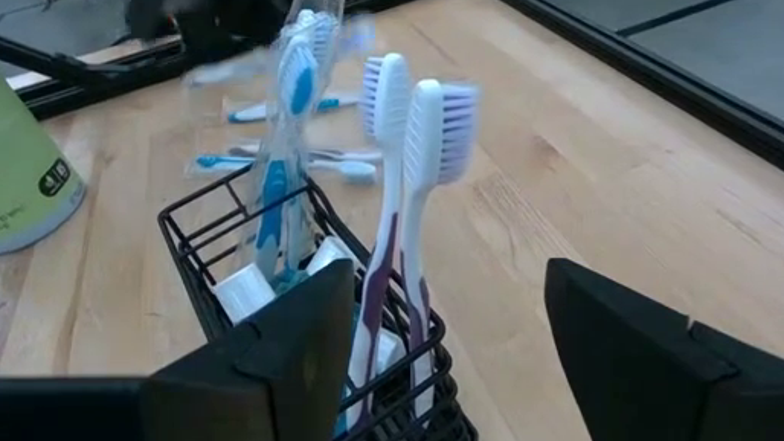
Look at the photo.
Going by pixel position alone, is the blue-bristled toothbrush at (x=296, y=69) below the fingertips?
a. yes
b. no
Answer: b
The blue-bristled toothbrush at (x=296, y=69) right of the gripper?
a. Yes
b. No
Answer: b
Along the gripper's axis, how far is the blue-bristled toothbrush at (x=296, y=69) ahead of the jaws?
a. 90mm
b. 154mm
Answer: a
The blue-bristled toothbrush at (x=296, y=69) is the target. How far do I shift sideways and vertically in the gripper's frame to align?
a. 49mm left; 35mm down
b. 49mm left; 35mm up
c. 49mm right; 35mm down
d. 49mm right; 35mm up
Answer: b
